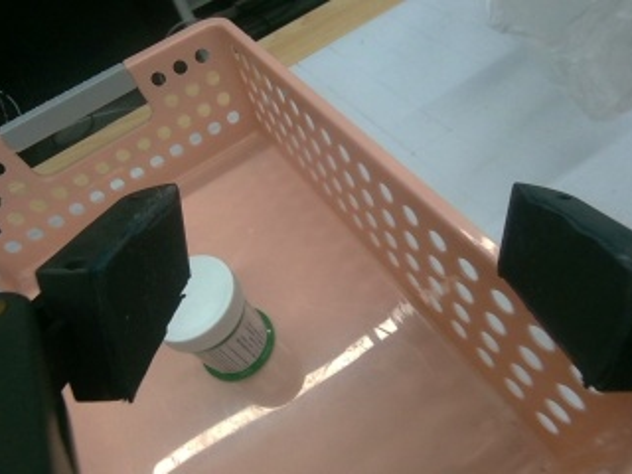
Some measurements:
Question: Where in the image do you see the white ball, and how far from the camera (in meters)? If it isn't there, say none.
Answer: none

Question: Which of these is closer to the viewer: the spot at 512,153 or the small white jar? If it isn't there, say none.
Answer: The small white jar.

Question: Point to the pink basket, then give the depth in meters. If it isn't there, say none.
Answer: 415,267, 0.186 m

Question: What's the depth to the spot at 540,151?
Answer: 0.248 m.

